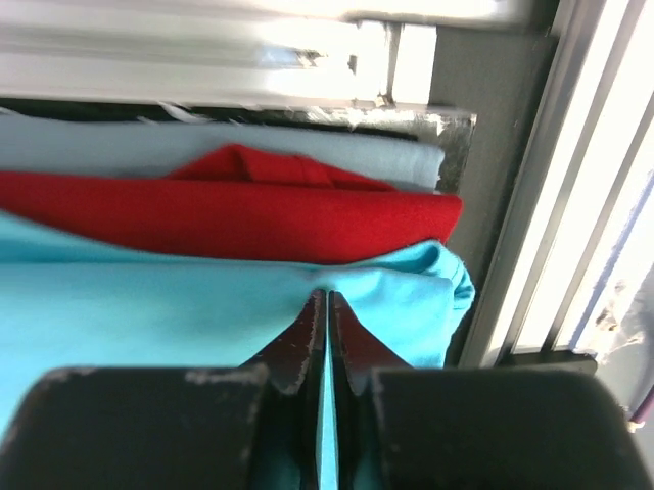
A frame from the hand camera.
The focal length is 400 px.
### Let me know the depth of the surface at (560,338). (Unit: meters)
0.26 meters

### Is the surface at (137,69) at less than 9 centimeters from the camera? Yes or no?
No

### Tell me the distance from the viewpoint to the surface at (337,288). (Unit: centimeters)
15 centimeters

